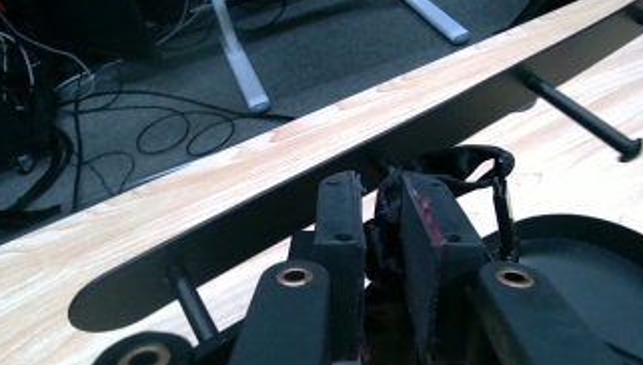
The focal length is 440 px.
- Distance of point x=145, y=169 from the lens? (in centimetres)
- Approximately 132.9 cm
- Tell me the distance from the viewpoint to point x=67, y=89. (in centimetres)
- Approximately 164.5 cm
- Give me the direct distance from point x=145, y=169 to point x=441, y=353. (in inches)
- Approximately 53.9 in
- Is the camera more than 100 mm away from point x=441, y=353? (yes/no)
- No
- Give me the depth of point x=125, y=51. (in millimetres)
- Approximately 1474 mm
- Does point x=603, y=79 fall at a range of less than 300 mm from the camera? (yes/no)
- No
